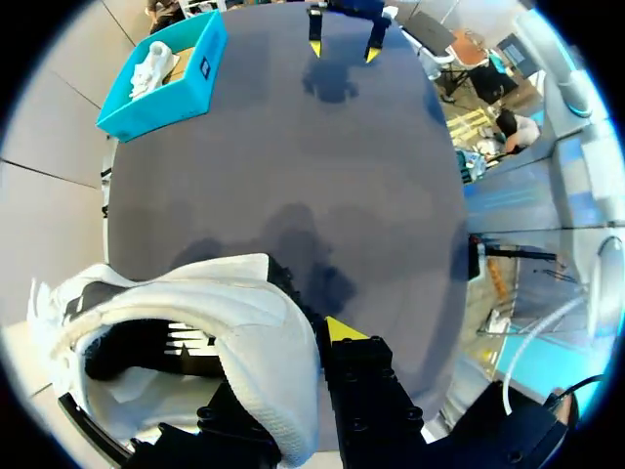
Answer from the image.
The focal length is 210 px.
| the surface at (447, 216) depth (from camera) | 42.5 centimetres |
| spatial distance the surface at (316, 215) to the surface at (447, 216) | 32.4 centimetres |
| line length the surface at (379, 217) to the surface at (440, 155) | 25.7 centimetres |
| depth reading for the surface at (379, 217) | 41.2 centimetres |
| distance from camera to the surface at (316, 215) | 40.3 centimetres |
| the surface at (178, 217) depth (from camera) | 38.2 centimetres |
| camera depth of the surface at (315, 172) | 40.4 centimetres |
